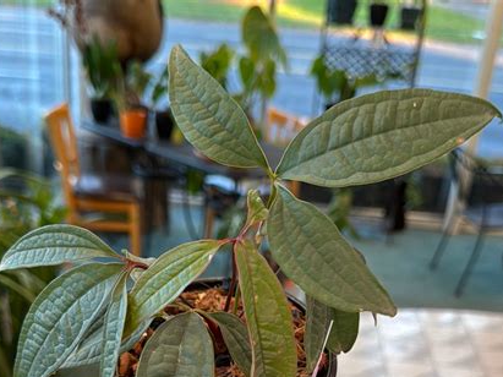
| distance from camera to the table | 4.40 m |
